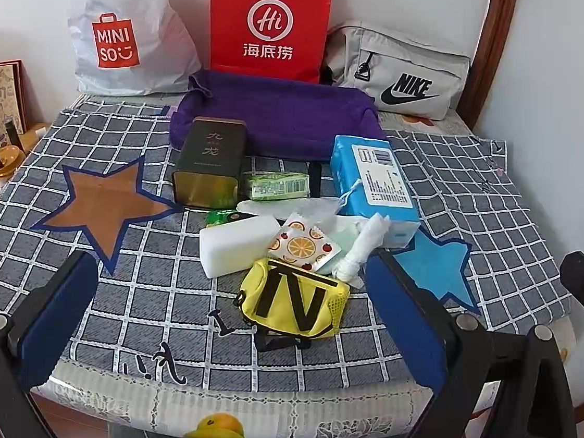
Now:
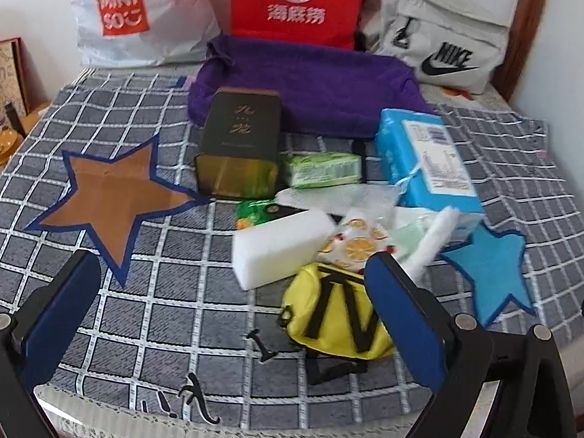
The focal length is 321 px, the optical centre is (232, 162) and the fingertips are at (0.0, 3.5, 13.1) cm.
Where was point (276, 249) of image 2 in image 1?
[233, 246]
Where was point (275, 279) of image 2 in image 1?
[234, 270]
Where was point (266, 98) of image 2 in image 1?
[234, 126]
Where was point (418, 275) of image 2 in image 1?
[353, 269]
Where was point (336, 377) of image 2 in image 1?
[279, 348]
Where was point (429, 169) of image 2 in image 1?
[368, 185]
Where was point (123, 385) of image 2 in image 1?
[108, 350]
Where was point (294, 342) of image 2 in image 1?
[246, 319]
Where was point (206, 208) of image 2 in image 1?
[181, 215]
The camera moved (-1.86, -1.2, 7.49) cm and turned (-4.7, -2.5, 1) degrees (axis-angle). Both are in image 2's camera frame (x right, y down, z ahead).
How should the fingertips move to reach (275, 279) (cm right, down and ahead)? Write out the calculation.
Match in image 1: (234, 270)
Lens distortion: small
Without the rotation = (234, 270) rotated by (4.7, 2.5, -1) degrees = (249, 241)
Shift in y = 241 - 279 = -38 px
Pixels from centre = 241 - 162 = 79 px
Depth = (focal length * move down - pixels from centre * move ahead) / shift = (321 * (-1.2) - 79 * 7.49) / (-38) = (-385.2 - 591.71) / (-38) = -976.91 / (-38) = 25.7 cm
Right of the camera: about 3.6 cm
Down from the camera: about 9.8 cm
From the fingertips = (right, down, depth) - fingertips = (3.6, 9.8, 25.7) - (0.0, 3.5, 13.1) = (3.6, 6.3, 12.6) cm
Between the fingers? no
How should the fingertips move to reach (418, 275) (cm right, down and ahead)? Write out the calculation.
Match in image 1: (353, 269)
Lens distortion: too large to triangulate
Depth by eye: about 22.9 cm
Right of the camera: about 15.9 cm
Down from the camera: about 9.6 cm
From the fingertips = (right, down, depth) - fingertips = (15.9, 9.6, 22.9) - (0.0, 3.5, 13.1) = (15.9, 6.1, 9.8) cm
Between the fingers? no
